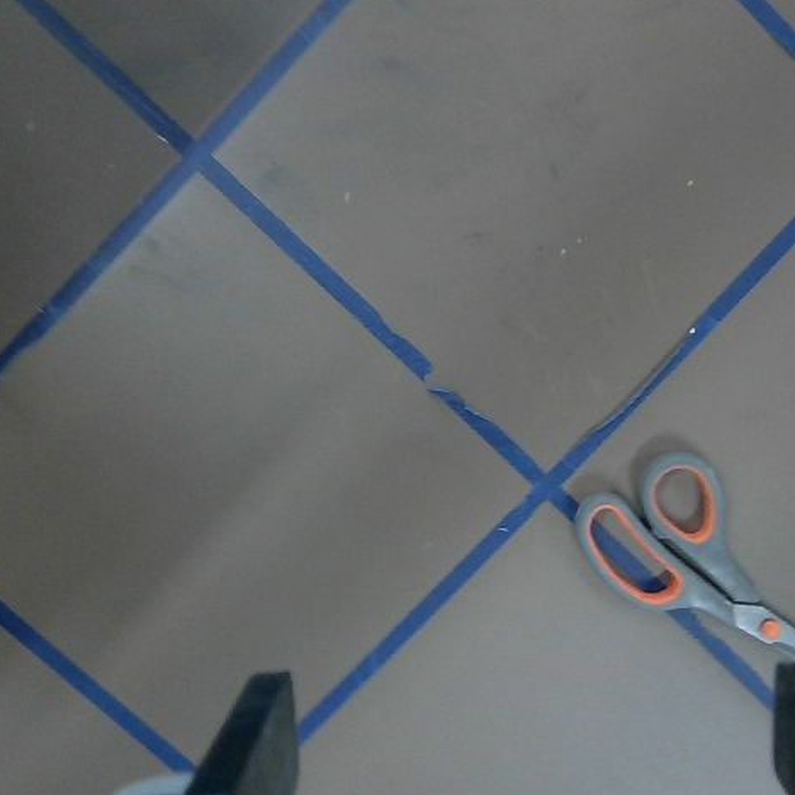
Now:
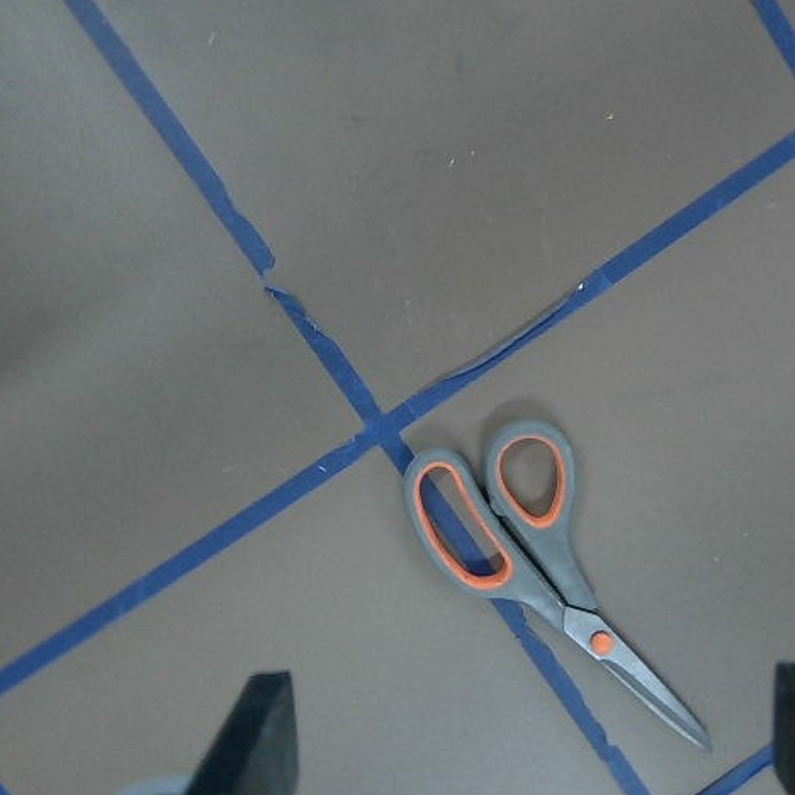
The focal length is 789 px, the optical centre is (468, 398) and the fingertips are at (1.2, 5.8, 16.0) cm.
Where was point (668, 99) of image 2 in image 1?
[736, 157]
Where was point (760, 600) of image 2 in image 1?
out of view
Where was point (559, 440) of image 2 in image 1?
[701, 465]
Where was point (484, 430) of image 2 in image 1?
[634, 469]
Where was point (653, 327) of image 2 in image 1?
[761, 350]
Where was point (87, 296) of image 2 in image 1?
[286, 430]
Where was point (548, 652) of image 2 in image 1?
[724, 645]
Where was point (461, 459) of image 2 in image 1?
[619, 498]
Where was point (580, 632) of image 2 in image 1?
[749, 623]
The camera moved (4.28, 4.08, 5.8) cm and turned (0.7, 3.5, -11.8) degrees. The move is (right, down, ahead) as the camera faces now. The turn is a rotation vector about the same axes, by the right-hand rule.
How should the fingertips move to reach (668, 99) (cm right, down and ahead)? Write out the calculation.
In image 1: (736, 157)
Lens distortion: small
Without the rotation = (736, 157) rotated by (-0.7, -3.5, 11.8) degrees = (724, 226)
Parallax in y = 226 - 99 = 127 px
Pixels from centre = 226 - 398 = -172 px
Depth = (focal length * move down - pixels from centre * move ahead) / parallax = (789 * 4.08 - (-172) * 5.8) / 127 = (3219.12 - (-997.6)) / 127 = 4216.72 / 127 = 33.2 cm
Right of the camera = (x - centre x) * depth / focal length = (668 - 468) * 33.2 / 789 = 8.4 cm
Down from the camera = (y - centre y) * depth / focal length = (99 - 398) * 33.2 / 789 = -12.6 cm
Offset = (right, down, depth) - fingertips = (8.4, -12.6, 33.2) - (1.2, 5.8, 16.0) = (7.2, -18.4, 17.2) cm
Would closing now pinch that exact spot? no
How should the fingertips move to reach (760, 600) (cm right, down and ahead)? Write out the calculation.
In image 1: out of view, so can't triangulate
Depth: about 36.9 cm
Right of the camera = (x - centre x) * depth / focal length = (760 - 468) * 36.9 / 789 = 13.7 cm
Down from the camera = (y - centre y) * depth / focal length = (600 - 398) * 36.9 / 789 = 9.4 cm
Offset = (right, down, depth) - fingertips = (13.7, 9.4, 36.9) - (1.2, 5.8, 16.0) = (12.5, 3.6, 20.9) cm
Would closing now pinch that exact spot? no
